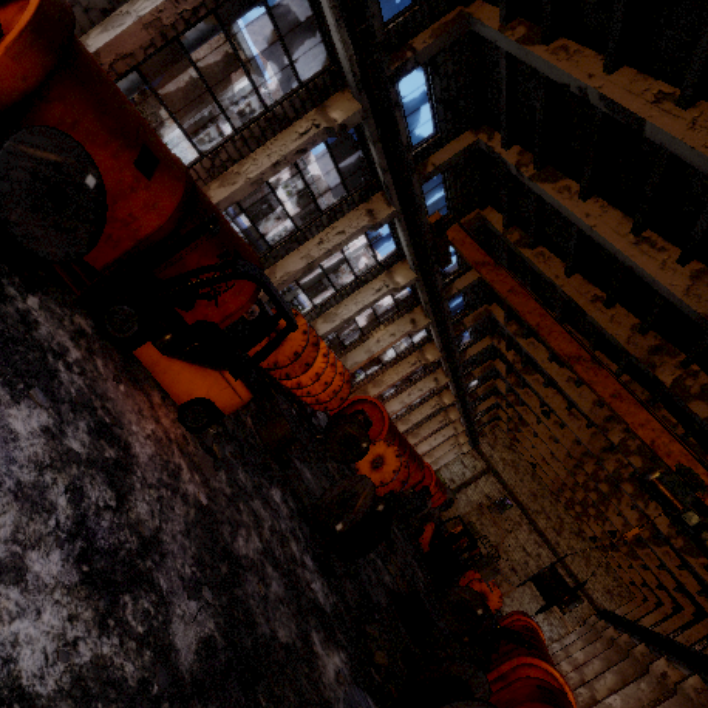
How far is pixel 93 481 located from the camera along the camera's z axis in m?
4.80

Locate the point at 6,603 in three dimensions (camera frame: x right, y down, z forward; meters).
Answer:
(-2.49, 1.78, 3.48)

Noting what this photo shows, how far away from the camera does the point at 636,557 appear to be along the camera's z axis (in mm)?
38675

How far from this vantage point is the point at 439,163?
16.4 meters

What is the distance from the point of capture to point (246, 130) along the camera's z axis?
475 inches

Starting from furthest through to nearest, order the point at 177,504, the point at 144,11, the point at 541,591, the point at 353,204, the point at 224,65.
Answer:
1. the point at 224,65
2. the point at 353,204
3. the point at 541,591
4. the point at 144,11
5. the point at 177,504

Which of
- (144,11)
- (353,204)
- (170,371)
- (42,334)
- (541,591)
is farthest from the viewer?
(353,204)

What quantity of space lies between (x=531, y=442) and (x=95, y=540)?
46.8 m

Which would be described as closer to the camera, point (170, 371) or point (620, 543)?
point (170, 371)

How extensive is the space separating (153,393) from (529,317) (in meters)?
13.5

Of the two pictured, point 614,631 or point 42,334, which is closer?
point 42,334

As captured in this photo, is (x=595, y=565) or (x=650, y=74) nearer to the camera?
(x=650, y=74)

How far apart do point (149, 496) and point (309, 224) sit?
12.1 meters

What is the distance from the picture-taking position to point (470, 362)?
38.4 m

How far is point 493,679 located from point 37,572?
18.7m

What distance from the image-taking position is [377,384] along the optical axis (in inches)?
1129

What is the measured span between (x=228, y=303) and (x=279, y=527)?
14.6ft

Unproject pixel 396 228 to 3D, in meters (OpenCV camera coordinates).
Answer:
(1.55, -4.84, 18.70)

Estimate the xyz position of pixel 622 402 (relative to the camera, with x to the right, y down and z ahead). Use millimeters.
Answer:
(7825, 1343, 15774)

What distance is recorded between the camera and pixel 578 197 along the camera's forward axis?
1455 cm

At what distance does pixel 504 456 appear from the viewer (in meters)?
51.9

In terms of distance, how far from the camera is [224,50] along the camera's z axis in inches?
1269

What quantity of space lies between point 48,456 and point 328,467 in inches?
477
